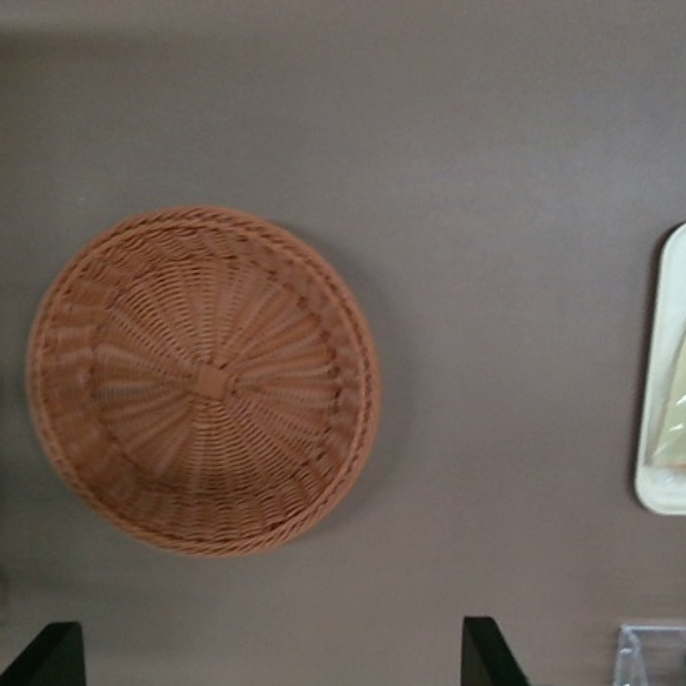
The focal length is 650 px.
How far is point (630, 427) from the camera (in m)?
0.59
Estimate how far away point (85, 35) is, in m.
0.53
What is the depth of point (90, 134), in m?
0.54
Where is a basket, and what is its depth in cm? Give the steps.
Pixel: (203, 373)
Edge pixels: (78, 254), (332, 508)
Apparent size = √((332 − 78)² + (508 − 254)²) = 359 px
Actual size ≈ 29.3 cm
Depth = focal length × actual size ÷ apparent size = 650 × 29.3 ÷ 359 = 53.1 cm
